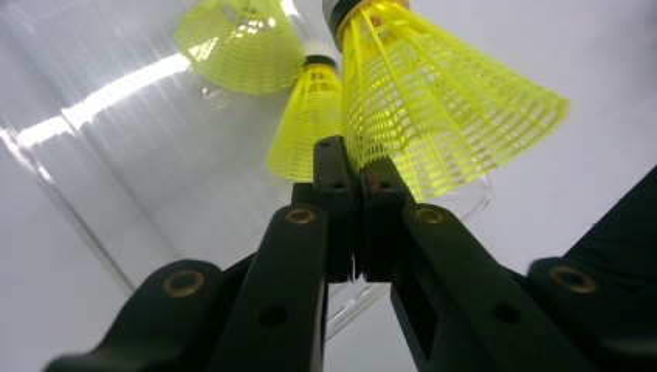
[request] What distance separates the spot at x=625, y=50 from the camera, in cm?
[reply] ~30.1 centimeters
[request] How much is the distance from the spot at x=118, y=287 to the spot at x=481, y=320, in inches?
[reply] ~8.0 inches
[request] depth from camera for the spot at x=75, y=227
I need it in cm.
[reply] ~18.5 centimeters
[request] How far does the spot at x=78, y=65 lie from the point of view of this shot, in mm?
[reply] ~187 millimeters
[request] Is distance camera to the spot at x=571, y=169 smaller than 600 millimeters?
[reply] Yes
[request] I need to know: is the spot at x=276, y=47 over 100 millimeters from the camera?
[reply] Yes
